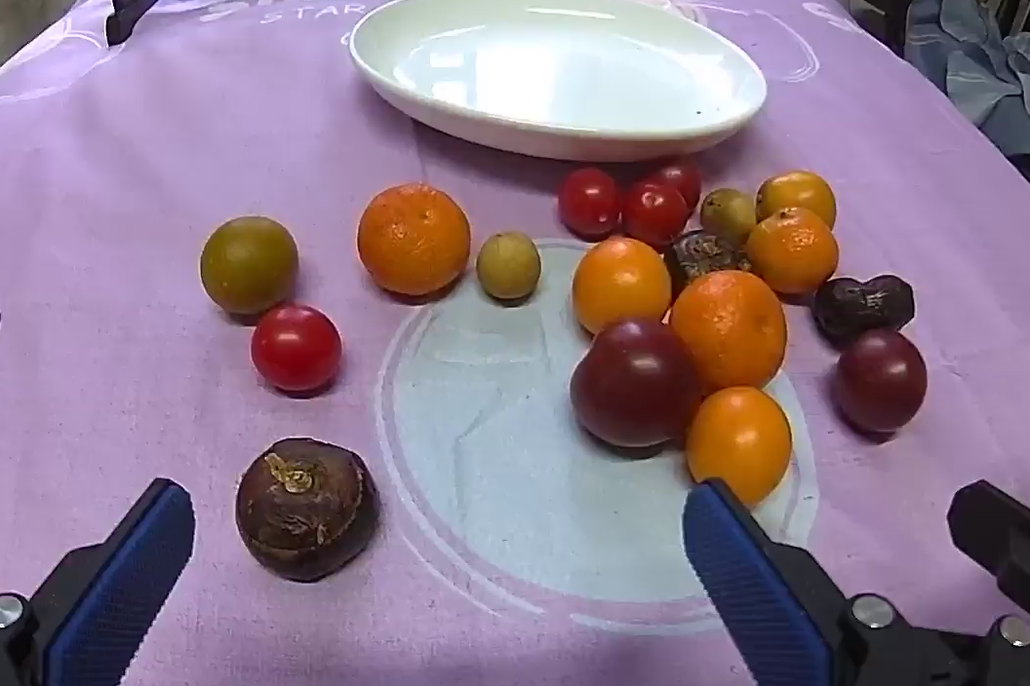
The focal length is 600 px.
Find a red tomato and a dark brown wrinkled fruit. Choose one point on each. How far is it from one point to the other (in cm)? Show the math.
Red tomato: pixel (297, 348), depth ≈ 19.3 cm
Dark brown wrinkled fruit: pixel (307, 514), depth ≈ 15.3 cm
Offset across the image ≈ 4.5 cm
Depth offset = 19.3 − 15.3 = 4.0 cm
Straight-line distance = √(offset across the image² + depth offset²) = √(4.5² + 4.0²) = 6.0 cm
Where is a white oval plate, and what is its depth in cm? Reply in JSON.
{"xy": [540, 70], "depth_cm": 36.1}
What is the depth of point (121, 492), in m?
0.18
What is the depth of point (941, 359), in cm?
20.4
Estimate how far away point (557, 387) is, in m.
0.21
